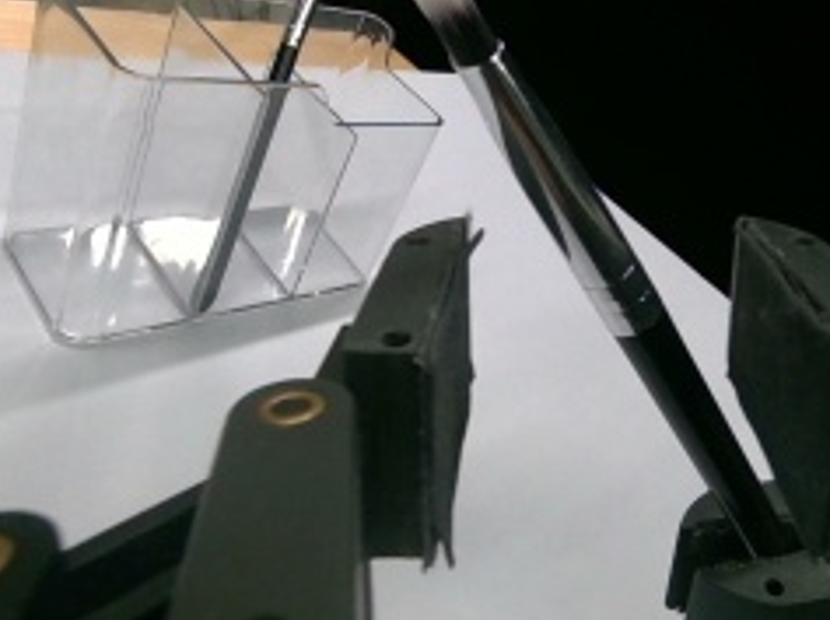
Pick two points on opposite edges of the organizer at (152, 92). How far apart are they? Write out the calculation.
Actual span ≈ 13.0 cm
Edges: (19, 148), (400, 204)
Span in the image = √((400 − 19)² + (204 − 148)²) = 385 px
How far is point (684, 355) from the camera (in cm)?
10.0
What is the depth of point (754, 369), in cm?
9.8
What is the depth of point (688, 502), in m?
0.317
